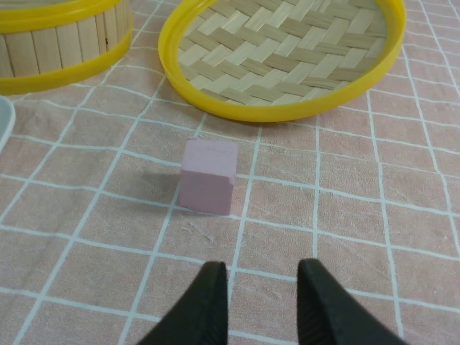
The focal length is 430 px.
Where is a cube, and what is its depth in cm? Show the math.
Position in the image: (208, 173)
Endpoints: (202, 212), (212, 140)
Apparent size = √((212 - 202)² + (212 - 140)²) = 73 px
Real size ≈ 4.7 cm
Depth = focal length × real size / apparent size = 430 × 4.7 / 73 = 27.7 cm
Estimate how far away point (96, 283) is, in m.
0.239
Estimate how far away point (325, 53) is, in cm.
39.5
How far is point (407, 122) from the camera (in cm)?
38.9
